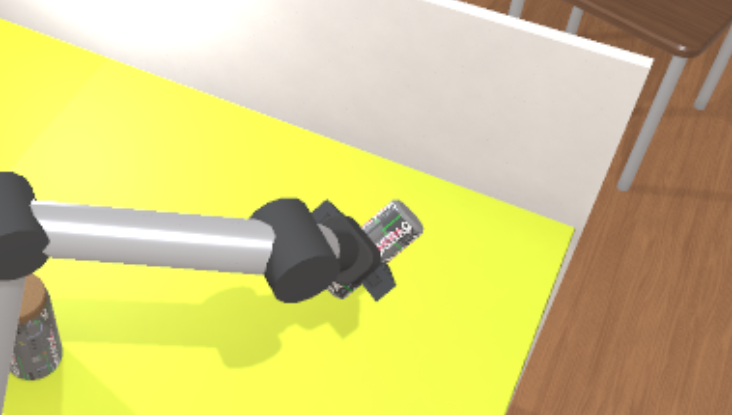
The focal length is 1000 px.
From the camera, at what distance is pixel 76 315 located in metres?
1.372

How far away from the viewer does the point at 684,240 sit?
8.113 feet

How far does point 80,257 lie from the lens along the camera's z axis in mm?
917

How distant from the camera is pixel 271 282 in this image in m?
0.956

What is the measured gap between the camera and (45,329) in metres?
1.233

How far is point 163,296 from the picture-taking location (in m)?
1.409

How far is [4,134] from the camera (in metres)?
1.571
